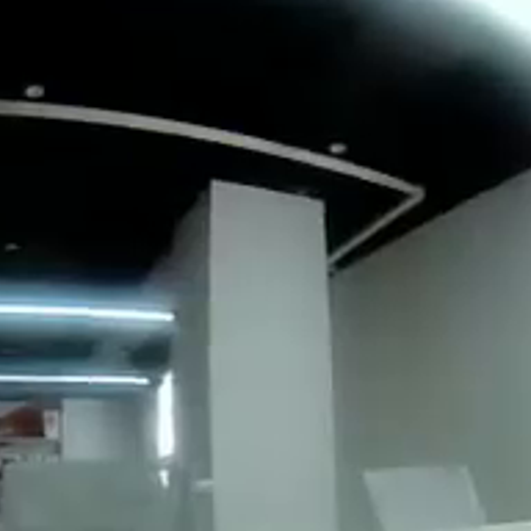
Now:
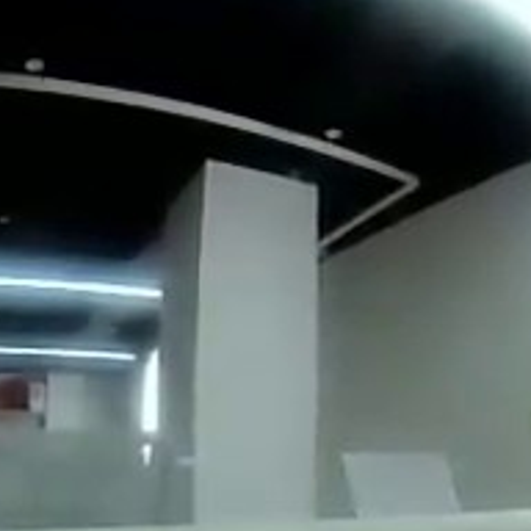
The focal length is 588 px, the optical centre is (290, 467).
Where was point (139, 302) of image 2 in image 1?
[151, 326]
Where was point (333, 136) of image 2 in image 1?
[337, 151]
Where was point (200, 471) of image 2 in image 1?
[218, 494]
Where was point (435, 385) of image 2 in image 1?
[451, 397]
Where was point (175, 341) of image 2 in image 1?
[188, 363]
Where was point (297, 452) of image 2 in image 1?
[316, 470]
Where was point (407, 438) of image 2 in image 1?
[426, 451]
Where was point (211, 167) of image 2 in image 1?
[216, 187]
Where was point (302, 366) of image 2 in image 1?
[317, 383]
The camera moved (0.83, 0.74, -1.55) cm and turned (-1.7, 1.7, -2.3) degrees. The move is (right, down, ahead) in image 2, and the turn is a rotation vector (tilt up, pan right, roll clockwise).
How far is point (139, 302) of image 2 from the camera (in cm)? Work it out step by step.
Match in image 1: (151, 326)
Lens distortion: too large to triangulate
Estimated depth ≈ 477.3 cm
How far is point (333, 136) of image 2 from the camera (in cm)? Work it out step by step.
Match in image 1: (337, 151)
Lens distortion: too large to triangulate
Estimated depth ≈ 277.8 cm
